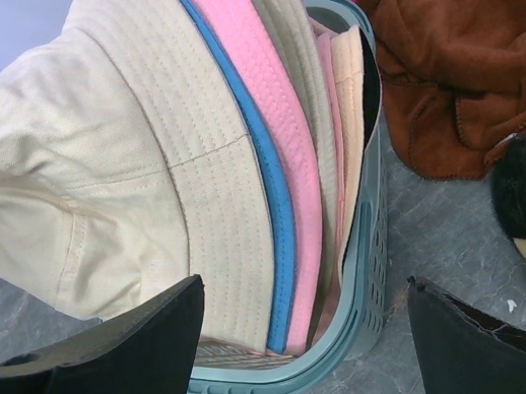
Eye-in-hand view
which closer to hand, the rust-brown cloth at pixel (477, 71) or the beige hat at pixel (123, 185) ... The beige hat.
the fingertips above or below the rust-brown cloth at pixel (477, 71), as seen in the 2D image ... Below.
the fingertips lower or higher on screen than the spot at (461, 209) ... Lower.
